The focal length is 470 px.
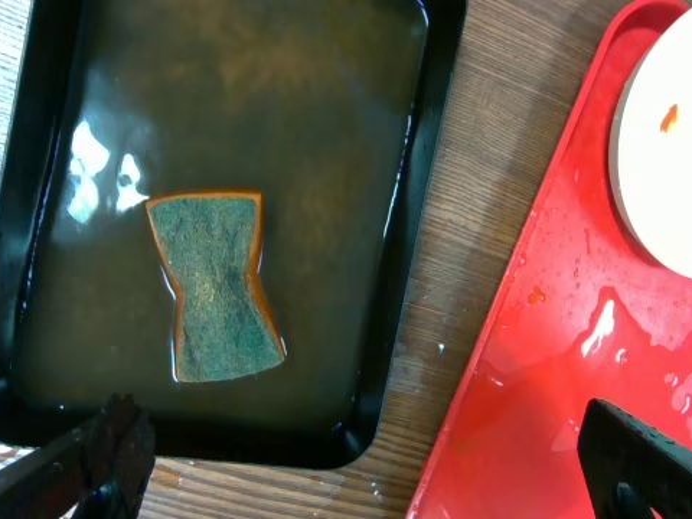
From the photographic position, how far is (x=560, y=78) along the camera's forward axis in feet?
0.96

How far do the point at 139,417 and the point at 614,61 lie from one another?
0.34 metres

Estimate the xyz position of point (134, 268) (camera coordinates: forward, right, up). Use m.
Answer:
(0.243, -0.108, -0.005)

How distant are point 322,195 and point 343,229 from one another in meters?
0.02

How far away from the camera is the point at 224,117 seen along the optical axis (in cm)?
24.7

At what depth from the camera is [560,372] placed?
307mm

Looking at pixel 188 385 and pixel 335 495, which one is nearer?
pixel 188 385

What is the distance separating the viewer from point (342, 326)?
0.883ft

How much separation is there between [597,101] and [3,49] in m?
0.33

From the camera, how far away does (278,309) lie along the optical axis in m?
0.26

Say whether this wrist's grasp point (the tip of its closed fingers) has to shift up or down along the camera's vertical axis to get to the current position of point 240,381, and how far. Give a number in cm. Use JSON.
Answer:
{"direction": "down", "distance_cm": 3.3}

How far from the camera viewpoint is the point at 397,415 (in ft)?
0.94

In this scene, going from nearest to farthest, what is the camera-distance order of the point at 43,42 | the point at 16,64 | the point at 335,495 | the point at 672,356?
the point at 43,42, the point at 16,64, the point at 335,495, the point at 672,356

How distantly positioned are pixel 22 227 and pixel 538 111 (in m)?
0.29

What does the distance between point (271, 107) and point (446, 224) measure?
0.12m

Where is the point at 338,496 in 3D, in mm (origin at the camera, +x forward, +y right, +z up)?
(283, -5, -144)

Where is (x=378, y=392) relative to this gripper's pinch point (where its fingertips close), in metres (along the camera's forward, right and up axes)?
(0.157, 0.015, -0.038)

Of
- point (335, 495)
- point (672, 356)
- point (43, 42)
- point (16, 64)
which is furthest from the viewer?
point (672, 356)

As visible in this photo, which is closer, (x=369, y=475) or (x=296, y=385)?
(x=296, y=385)

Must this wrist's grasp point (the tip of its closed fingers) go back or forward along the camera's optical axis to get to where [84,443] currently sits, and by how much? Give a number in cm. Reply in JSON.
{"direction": "back", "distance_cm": 1.9}

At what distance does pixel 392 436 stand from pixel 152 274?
0.554 feet

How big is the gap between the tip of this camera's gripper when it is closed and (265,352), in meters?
0.15

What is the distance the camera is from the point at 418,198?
0.25 meters

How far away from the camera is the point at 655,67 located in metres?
0.28

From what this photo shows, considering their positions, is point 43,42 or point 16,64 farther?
point 16,64

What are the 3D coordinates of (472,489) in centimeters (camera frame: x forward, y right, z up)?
(30.0, 8.2, -15.0)

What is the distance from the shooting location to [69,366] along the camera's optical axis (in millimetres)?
240
